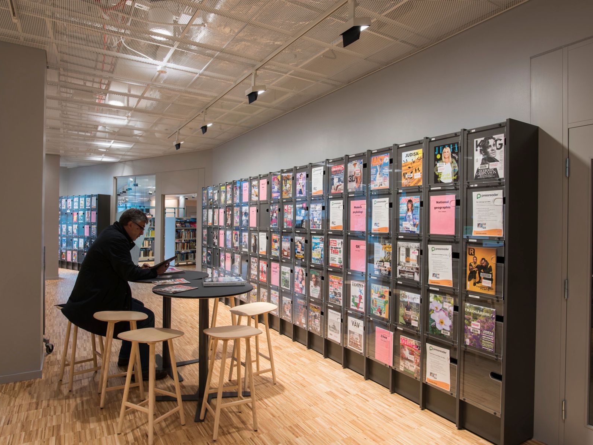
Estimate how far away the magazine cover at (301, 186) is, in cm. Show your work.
Opposite edges: (301, 171), (301, 197)
Real span ~ 36.5 cm
Span in the image = 197 - 171 = 26 px
Focal length ~ 390 px
Depth = focal length * real span / span in the image = 390 * 36.5 / 26 = 547.5 cm
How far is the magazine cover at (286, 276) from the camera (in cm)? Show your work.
Opposite edges: (286, 266), (286, 289)
Real span ~ 34.4 cm
Span in the image = 289 - 266 = 23 px
Depth = focal length * real span / span in the image = 390 * 34.4 / 23 = 583.3 cm
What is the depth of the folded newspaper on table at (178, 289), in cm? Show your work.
Opposite edges: (154, 292), (192, 286)
Real span ~ 35.7 cm
Span in the image = sqrt((192 - 154)**2 + (292 - 286)**2) = 38 px
Depth = focal length * real span / span in the image = 390 * 35.7 / 38 = 366.4 cm
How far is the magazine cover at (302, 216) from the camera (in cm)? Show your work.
Opposite edges: (302, 201), (301, 228)
Real span ~ 38.1 cm
Span in the image = sqrt((302 - 301)**2 + (228 - 201)**2) = 27 px
Depth = focal length * real span / span in the image = 390 * 38.1 / 27 = 550.3 cm
